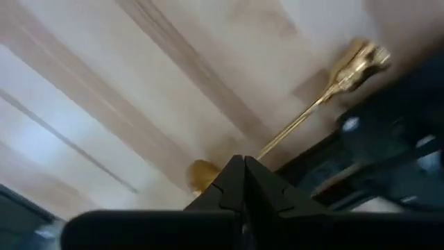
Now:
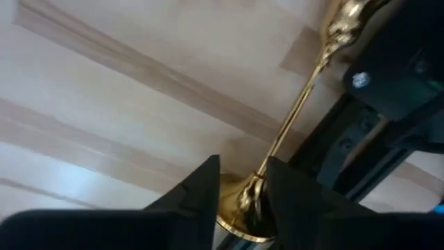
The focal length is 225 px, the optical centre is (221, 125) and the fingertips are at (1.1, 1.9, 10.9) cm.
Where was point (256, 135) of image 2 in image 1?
[251, 139]
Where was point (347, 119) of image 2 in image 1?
[329, 153]
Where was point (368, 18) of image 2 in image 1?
[368, 76]
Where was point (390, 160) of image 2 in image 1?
[357, 198]
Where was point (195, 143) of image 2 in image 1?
[200, 131]
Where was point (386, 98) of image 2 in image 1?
[365, 146]
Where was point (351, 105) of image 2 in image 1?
[335, 144]
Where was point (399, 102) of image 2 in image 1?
[373, 153]
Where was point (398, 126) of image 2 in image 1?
[364, 170]
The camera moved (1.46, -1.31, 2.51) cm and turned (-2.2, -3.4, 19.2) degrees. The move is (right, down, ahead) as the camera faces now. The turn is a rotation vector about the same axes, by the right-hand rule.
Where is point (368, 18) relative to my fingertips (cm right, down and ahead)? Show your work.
Match in image 1: (368, 76)
Lens distortion: small
Corrected for the turn = (368, 76) rotated by (2.2, 3.4, -19.2) degrees = (362, 14)
Parallax in x = 362 - 368 = -6 px, too small to triangulate
Depth ~ 13.7 cm
Right of the camera = (x - centre x) * depth / focal length = (368 - 221) * 13.7 / 225 = 9.0 cm
Down from the camera = (y - centre y) * depth / focal length = (18 - 125) * 13.7 / 225 = -6.5 cm
From the fingertips = (right, down, depth) - fingertips = (9.0, -6.5, 13.7) - (1.1, 1.9, 10.9) = (7.9, -8.4, 2.8) cm
Would the fingertips close on that exact spot? no
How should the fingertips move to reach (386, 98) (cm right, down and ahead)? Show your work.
Match in image 1: (365, 146)
Lens distortion: small
Corrected for the turn = (365, 146) rotated by (2.2, 3.4, -19.2) degrees = (382, 85)
Parallax in y = 85 - 98 = -13 px
Pixels from centre = 85 - 125 = -40 px
Depth = (focal length * move down - pixels from centre * move ahead) / parallax = (225 * (-1.31) - (-40) * 2.51) / (-13) = (-294.75 - (-100.4)) / (-13) = -194.35 / (-13) = 14.9 cm
Right of the camera ~ 11.1 cm
Down from the camera ~ -1.9 cm
From the fingertips = (right, down, depth) - fingertips = (11.1, -1.9, 14.9) - (1.1, 1.9, 10.9) = (10.0, -3.8, 4.0) cm
Would the fingertips close on that exact spot? no
